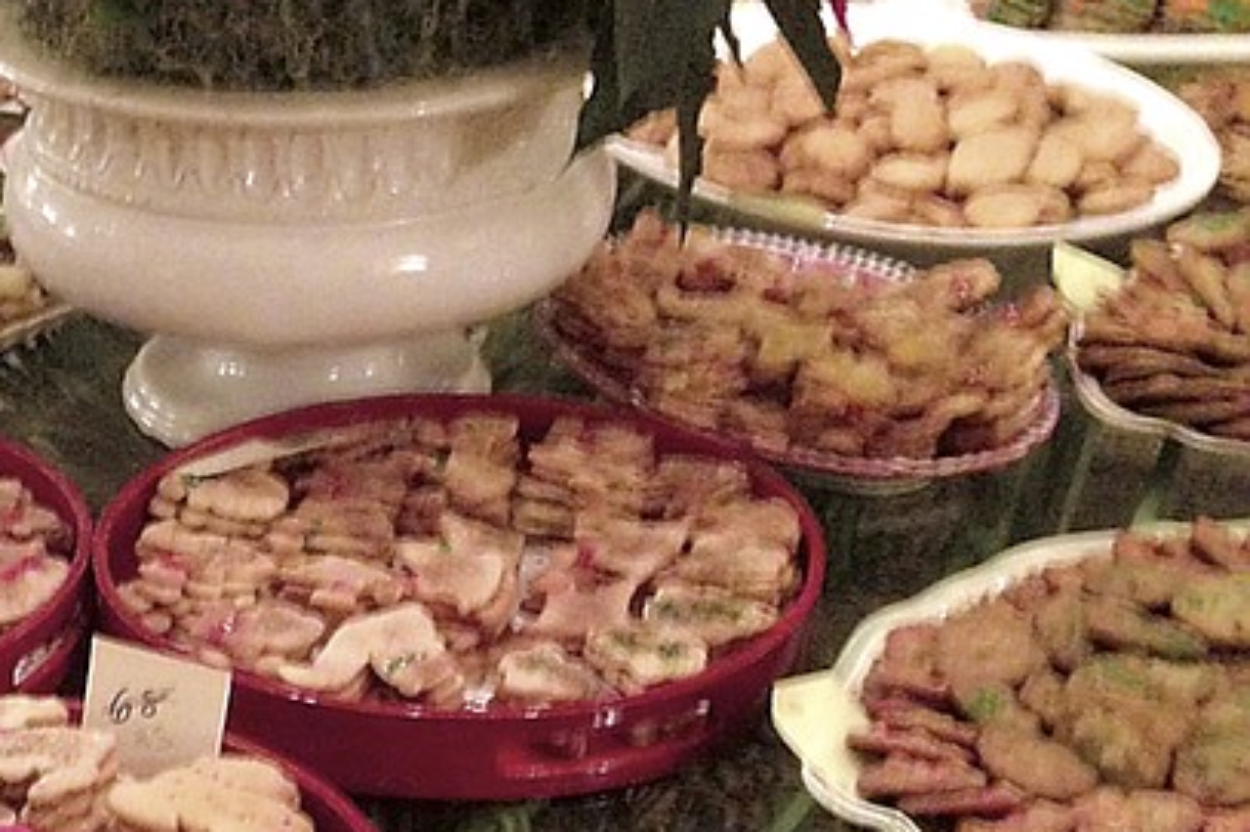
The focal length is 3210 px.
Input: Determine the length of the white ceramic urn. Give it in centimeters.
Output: Approx. 27cm
